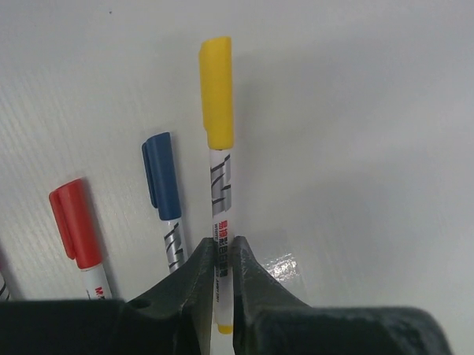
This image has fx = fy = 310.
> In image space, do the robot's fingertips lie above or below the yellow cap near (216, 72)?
below
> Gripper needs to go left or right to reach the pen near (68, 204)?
left
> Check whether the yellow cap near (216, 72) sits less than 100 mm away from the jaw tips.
yes
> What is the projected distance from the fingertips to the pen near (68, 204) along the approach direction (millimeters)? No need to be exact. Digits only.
8
